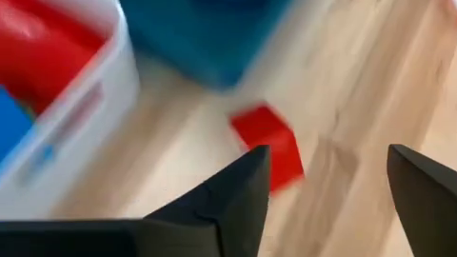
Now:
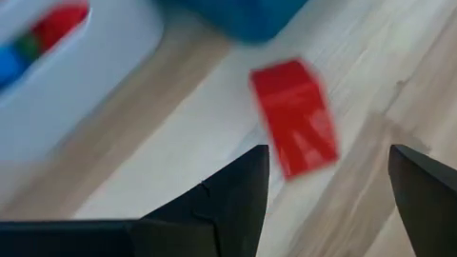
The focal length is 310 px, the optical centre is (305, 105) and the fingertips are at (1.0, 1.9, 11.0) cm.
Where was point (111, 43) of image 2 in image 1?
[110, 106]
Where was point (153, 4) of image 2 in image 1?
[134, 65]
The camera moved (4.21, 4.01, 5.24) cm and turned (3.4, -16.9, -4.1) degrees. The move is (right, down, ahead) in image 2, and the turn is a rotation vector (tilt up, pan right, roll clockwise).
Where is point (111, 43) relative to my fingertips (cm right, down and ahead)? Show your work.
Same point in image 1: (110, 106)
Lens distortion: small
With the camera's turn undone = (110, 106) rotated by (-3.4, 16.9, 4.1) degrees = (220, 114)
Disparity in x = 220 - 111 = 109 px
Pixels from centre = 220 - 305 = -85 px
Depth = (focal length * move right - pixels from centre * move ahead) / disparity = (310 * 4.21 - (-85) * 5.24) / 109 = (1305.1 - (-445.4)) / 109 = 1750.5 / 109 = 16.1 cm
Right of the camera = (x - centre x) * depth / focal length = (111 - 305) * 16.1 / 310 = -10.1 cm
Down from the camera = (y - centre y) * depth / focal length = (43 - 105) * 16.1 / 310 = -3.2 cm
Offset = (right, down, depth) - fingertips = (-10.1, -3.2, 16.1) - (1.0, 1.9, 11.0) = (-11.1, -5.1, 5.1) cm
Between the fingers? no
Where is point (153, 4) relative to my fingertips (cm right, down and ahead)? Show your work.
Same point in image 1: (134, 65)
Lens distortion: small
With the camera's turn undone = (134, 65) rotated by (-3.4, 16.9, 4.1) degrees = (242, 79)
Disparity in x = 242 - 153 = 89 px
Pixels from centre = 242 - 305 = -63 px
Depth = (focal length * move right - pixels from centre * move ahead) / disparity = (310 * 4.21 - (-63) * 5.24) / 89 = (1305.1 - (-330.12)) / 89 = 1635.22 / 89 = 18.4 cm
Right of the camera = (x - centre x) * depth / focal length = (153 - 305) * 18.4 / 310 = -9.0 cm
Down from the camera = (y - centre y) * depth / focal length = (4 - 105) * 18.4 / 310 = -6.0 cm
Offset = (right, down, depth) - fingertips = (-9.0, -6.0, 18.4) - (1.0, 1.9, 11.0) = (-10.0, -7.9, 7.4) cm
Between the fingers? no
